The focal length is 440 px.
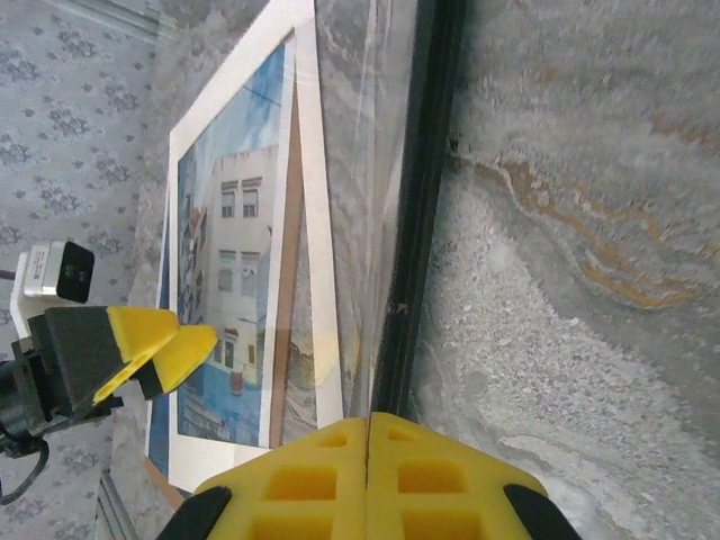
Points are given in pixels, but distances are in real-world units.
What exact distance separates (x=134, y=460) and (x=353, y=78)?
1.798ft

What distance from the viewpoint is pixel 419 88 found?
0.19 m

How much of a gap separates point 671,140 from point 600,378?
81mm

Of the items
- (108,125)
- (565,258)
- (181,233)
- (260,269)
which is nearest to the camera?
(565,258)

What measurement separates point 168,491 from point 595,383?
1.512ft

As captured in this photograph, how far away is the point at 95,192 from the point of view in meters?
0.67

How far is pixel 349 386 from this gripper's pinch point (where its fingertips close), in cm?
15.9

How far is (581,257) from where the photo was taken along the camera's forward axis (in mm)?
157

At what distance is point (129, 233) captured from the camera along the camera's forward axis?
699 millimetres

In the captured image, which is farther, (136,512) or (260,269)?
(136,512)

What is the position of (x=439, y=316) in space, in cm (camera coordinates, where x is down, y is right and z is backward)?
(2.1, 3.6, -20.4)

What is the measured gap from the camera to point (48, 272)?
0.990 feet

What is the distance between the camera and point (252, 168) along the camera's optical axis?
362 millimetres

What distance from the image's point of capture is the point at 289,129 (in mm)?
321

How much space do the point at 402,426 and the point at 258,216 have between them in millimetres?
288

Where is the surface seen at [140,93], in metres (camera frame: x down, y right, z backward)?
(-0.281, -0.352, -0.692)

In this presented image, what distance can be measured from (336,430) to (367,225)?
6.86 inches

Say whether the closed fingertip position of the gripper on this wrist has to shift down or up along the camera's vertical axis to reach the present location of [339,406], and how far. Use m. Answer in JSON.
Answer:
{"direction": "down", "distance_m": 0.044}

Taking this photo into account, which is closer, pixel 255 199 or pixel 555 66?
pixel 555 66

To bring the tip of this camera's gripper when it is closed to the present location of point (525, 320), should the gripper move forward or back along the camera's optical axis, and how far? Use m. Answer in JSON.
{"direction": "forward", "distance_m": 0.078}

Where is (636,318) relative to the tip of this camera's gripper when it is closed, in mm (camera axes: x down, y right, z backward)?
(-20, 89, -49)

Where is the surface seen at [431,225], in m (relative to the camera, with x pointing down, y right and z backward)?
(-0.021, 0.032, -0.203)

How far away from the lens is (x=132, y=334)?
0.25 meters

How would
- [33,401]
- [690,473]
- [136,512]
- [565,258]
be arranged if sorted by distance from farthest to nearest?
[136,512], [33,401], [565,258], [690,473]

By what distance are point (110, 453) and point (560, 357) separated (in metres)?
0.78

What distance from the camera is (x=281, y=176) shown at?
12.75 inches

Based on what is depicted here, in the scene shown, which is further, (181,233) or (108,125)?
(108,125)
